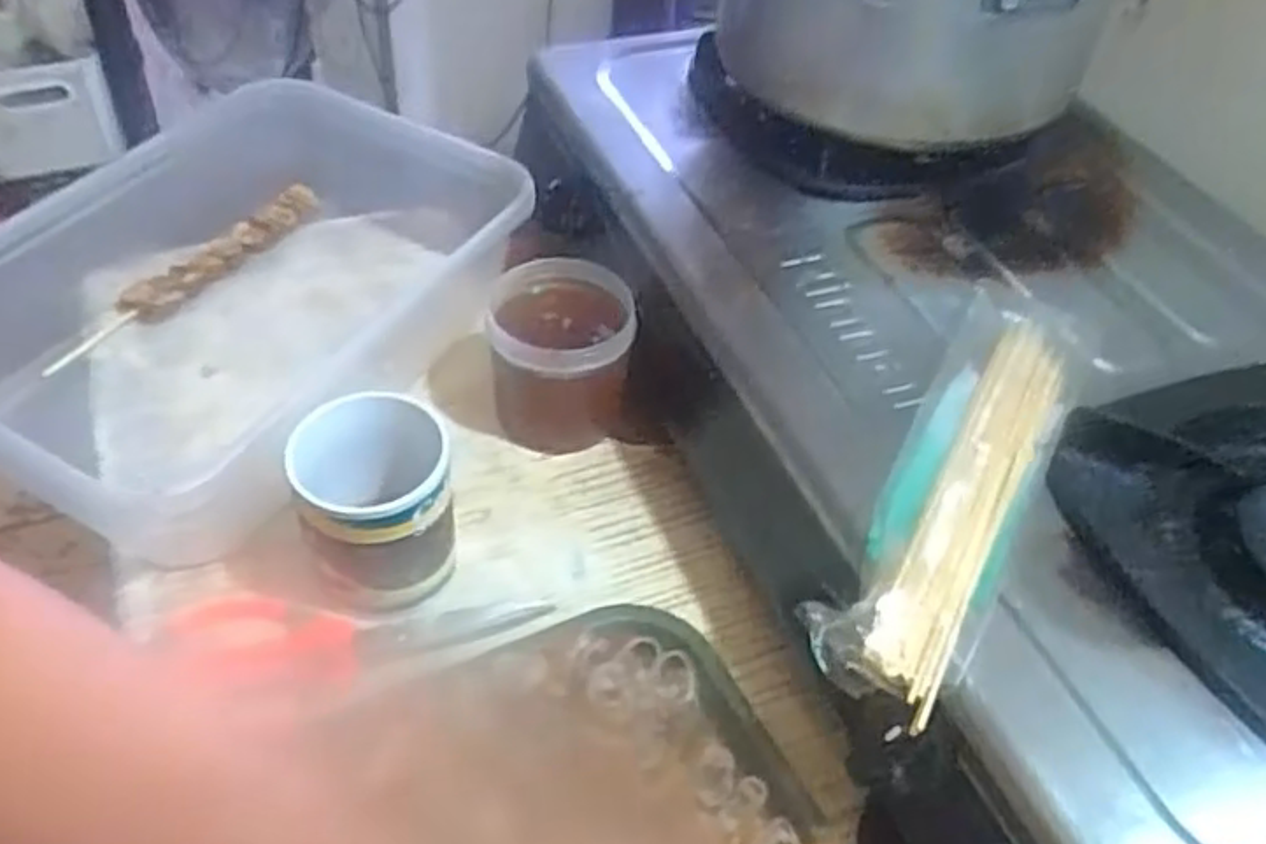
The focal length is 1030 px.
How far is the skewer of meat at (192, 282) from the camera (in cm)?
71.8
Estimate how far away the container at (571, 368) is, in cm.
64.2
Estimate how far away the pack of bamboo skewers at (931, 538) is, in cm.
48.0
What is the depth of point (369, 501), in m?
0.51
